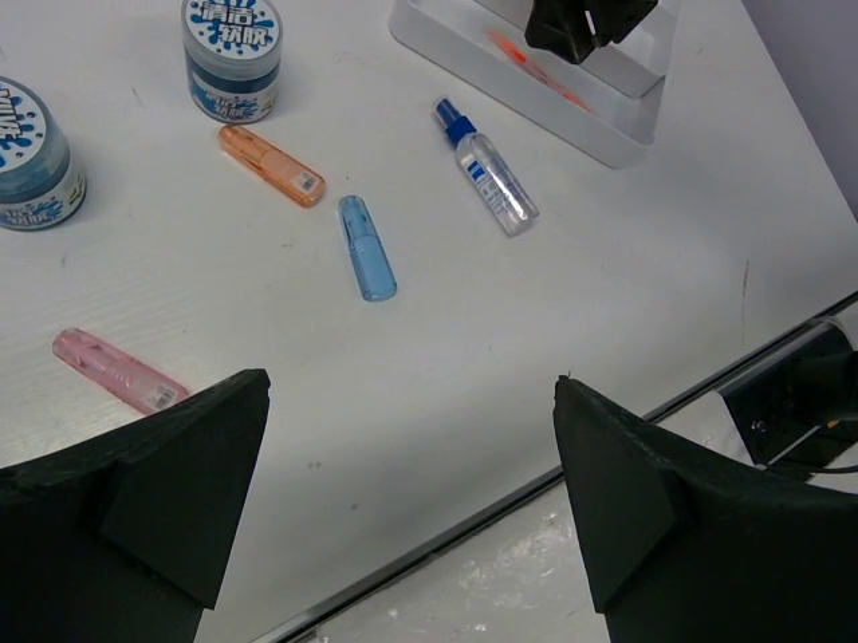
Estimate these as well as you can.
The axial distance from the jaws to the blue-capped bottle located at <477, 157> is 30.7 centimetres.
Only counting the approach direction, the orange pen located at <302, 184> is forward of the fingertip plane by 24.8 centimetres.
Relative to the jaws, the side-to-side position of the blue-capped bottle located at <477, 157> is 4.4 centimetres right.
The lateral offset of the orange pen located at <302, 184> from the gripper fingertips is 9.1 centimetres left.
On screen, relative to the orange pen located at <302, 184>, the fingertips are lower.
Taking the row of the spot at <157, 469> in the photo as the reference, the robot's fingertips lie above it.
